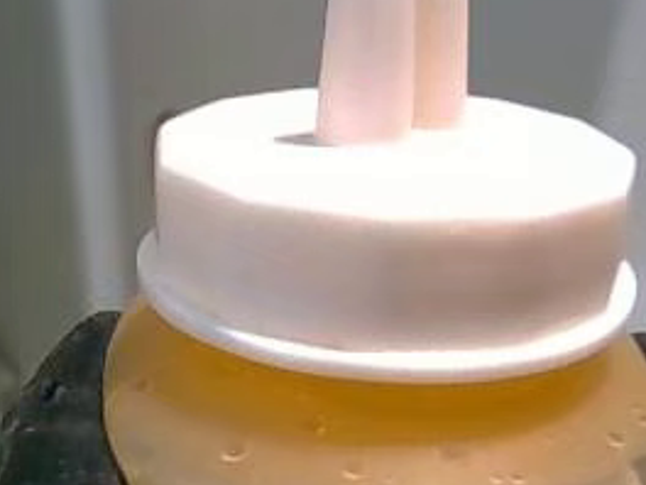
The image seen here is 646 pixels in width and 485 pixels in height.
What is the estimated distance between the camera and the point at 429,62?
0.07 m

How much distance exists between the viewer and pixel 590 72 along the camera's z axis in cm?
20.0

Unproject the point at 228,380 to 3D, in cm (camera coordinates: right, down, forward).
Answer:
(-0.6, 0.9, 6.3)

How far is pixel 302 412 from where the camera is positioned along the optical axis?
6.0 cm

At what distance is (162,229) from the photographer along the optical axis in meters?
0.07

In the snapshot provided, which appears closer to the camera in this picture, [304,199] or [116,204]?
[304,199]

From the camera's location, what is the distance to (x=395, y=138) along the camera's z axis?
66mm

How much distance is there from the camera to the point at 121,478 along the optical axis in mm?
64

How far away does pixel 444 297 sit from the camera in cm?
5.9

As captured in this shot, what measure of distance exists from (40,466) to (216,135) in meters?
0.03

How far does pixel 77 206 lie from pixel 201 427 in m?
0.25

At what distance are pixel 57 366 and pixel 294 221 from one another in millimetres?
26

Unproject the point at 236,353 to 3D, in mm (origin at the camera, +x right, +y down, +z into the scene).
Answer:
(-6, 7, 61)

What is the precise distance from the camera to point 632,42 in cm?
19.6

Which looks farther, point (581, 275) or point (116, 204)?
point (116, 204)

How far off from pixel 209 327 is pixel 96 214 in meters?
0.24

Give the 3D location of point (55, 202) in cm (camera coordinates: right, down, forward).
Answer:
(-8.5, -1.2, 31.2)

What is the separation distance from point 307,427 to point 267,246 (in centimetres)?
1.1

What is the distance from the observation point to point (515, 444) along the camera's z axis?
60 millimetres
